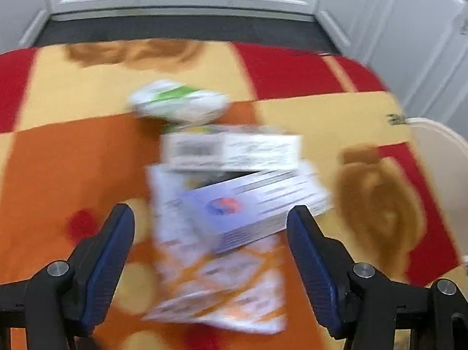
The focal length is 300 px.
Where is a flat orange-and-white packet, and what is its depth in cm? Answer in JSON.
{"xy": [224, 284], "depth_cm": 15.8}
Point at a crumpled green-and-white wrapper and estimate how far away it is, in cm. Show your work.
Pixel: (180, 103)
Edge pixels: (132, 93), (221, 115)
Size in pixels = √((221 − 132)² + (115 − 93)²) = 92 px
Real size ≈ 8.4 cm
Depth = focal length × real size / size in pixels = 300 × 8.4 / 92 = 27.4 cm
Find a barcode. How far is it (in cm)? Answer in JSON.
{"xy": [229, 152], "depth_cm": 22.0}
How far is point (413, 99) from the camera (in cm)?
82.0
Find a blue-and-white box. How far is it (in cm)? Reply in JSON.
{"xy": [254, 211], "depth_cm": 19.2}
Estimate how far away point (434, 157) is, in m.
0.458
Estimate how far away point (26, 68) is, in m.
0.326
